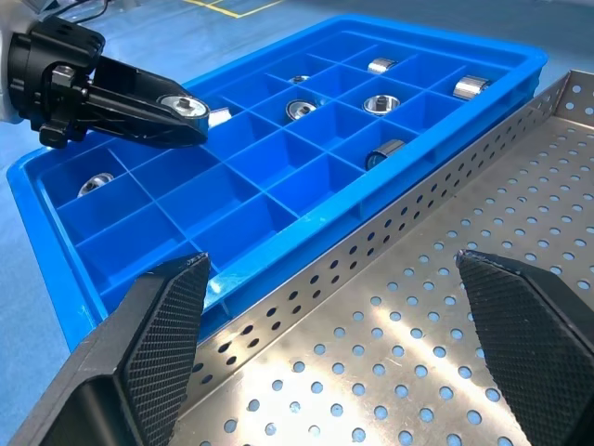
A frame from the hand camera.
Distance to the blue tray located at [277, 167] exceeds distance to the spot at pixel [30, 57] by how much (inches)? Round it. Answer: 5 inches
Find the difference in distance from the camera, the spot at pixel [448, 53] versus the spot at pixel [526, 169]. Report lengths in inches. Round it. Answer: 2 inches
the depth at the spot at pixel [230, 44] (inches)? Round it. Answer: 26 inches
How far apart are the blue tray located at [277, 167] and the spot at pixel [448, 53] in real space, point to point (inches)? Round it. Answer: 8 inches
Who's farther from the camera here, the spot at pixel [309, 53] or the spot at pixel [444, 385]? Answer: The spot at pixel [309, 53]
What's the camera depth reading for the spot at pixel [289, 305] (inches)? Round it. Answer: 8 inches
How far is the spot at pixel [289, 305] from the spot at pixel [309, 53] (inches)? Round it. Answer: 13 inches
